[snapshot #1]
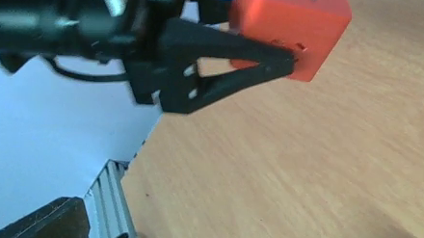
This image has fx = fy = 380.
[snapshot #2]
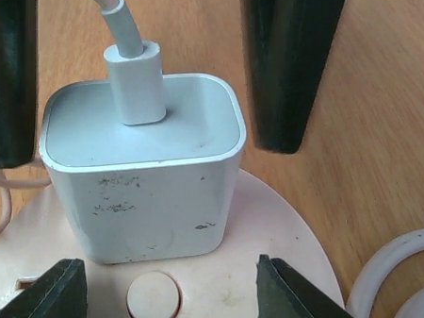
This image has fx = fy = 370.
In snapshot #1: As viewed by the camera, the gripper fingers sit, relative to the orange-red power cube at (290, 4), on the left.
